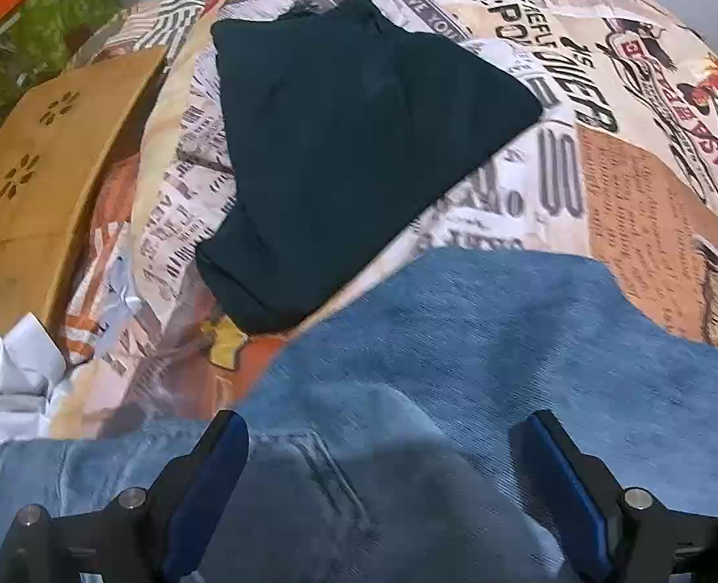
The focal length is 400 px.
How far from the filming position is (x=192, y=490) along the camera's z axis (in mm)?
75

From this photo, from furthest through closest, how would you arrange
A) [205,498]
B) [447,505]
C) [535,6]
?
[535,6]
[447,505]
[205,498]

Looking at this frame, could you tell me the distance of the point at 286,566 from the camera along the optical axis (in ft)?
0.378

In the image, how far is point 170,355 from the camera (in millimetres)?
247

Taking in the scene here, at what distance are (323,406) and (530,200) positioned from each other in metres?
0.155

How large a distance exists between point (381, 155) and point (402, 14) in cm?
30.7

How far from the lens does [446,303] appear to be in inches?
6.03

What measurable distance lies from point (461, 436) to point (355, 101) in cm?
27.2

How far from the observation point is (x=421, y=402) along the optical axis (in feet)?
0.463

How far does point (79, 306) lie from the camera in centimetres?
33.7

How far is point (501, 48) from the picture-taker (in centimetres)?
30.5

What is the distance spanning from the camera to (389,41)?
1.095 ft

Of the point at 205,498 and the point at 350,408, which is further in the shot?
the point at 350,408

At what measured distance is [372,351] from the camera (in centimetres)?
15.1

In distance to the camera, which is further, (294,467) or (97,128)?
(97,128)

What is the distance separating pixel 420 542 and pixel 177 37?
2.444 ft

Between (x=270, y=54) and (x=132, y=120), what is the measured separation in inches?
8.73

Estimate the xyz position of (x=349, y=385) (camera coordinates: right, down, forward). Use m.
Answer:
(-0.004, 0.035, 0.149)

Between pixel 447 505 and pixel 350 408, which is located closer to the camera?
pixel 447 505

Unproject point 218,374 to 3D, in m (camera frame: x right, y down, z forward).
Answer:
(-0.094, 0.054, 0.253)

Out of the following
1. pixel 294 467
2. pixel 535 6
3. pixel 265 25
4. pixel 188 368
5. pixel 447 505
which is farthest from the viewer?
pixel 535 6

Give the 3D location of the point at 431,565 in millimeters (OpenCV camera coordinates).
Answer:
(21, 86, 104)

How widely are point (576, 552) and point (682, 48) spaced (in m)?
0.646
